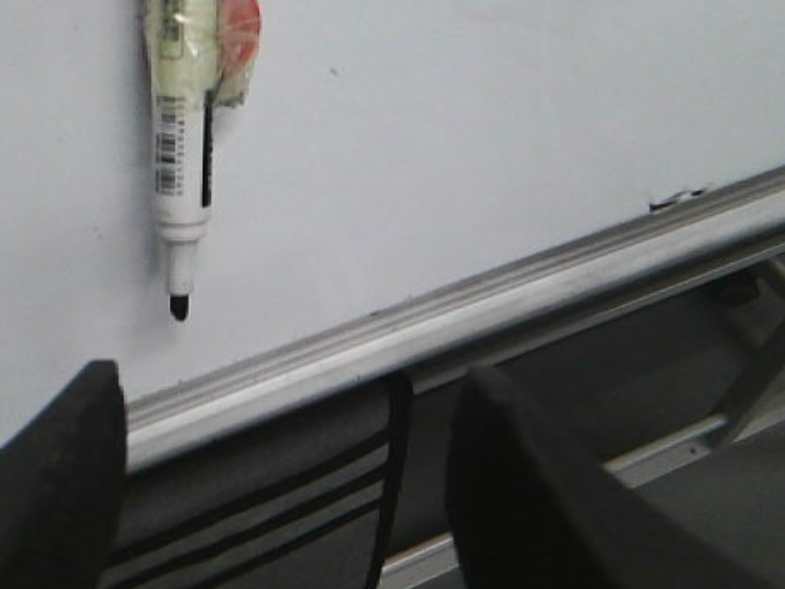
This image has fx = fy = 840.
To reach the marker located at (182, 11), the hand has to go left.
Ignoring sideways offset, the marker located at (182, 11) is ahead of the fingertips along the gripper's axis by 0.099m.
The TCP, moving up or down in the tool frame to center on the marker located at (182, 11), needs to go 0.040m up.
